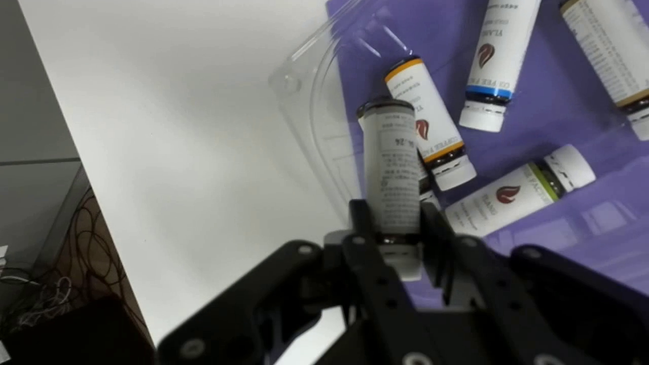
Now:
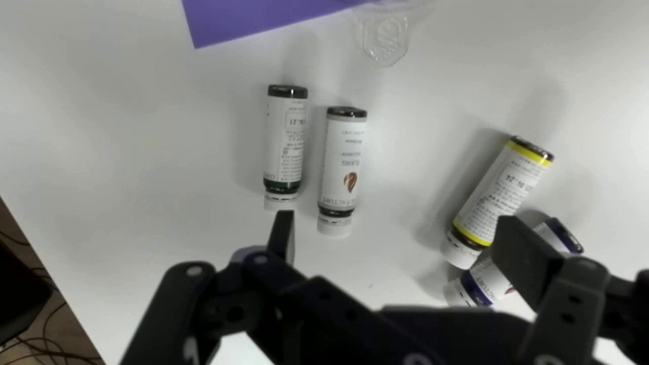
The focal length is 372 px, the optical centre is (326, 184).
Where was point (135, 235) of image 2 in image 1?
out of view
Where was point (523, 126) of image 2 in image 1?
out of view
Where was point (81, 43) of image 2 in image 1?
out of view
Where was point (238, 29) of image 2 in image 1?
out of view
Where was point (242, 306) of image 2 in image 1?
on the gripper
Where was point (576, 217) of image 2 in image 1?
out of view
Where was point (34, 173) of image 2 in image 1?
out of view
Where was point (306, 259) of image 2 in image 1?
out of view
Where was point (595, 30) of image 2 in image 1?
out of view
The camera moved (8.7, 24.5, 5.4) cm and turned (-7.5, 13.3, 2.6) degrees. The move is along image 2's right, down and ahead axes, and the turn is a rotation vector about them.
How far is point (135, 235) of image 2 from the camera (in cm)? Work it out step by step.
Same point in image 1: out of view, so can't triangulate
Depth ≈ 29.7 cm
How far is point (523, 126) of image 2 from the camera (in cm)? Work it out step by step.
Same point in image 1: out of view, so can't triangulate
Depth ≈ 20.8 cm
